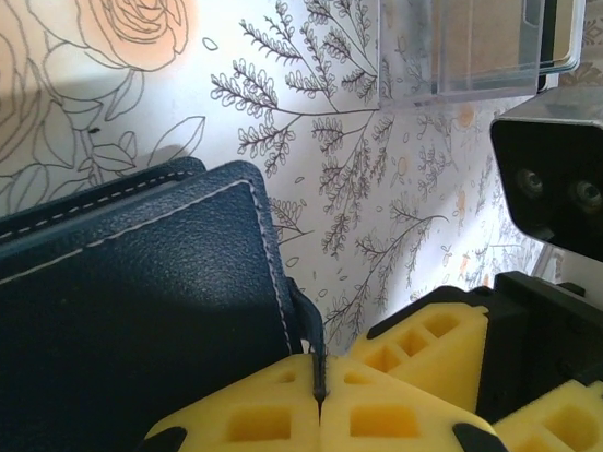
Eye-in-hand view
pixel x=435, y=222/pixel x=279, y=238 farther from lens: Pixel x=435, y=222.
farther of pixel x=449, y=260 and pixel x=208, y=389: Pixel x=449, y=260.
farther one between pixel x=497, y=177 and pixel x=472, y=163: Pixel x=497, y=177.
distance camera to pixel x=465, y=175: 27.8 cm.
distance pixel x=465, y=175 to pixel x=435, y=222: 5.8 cm.
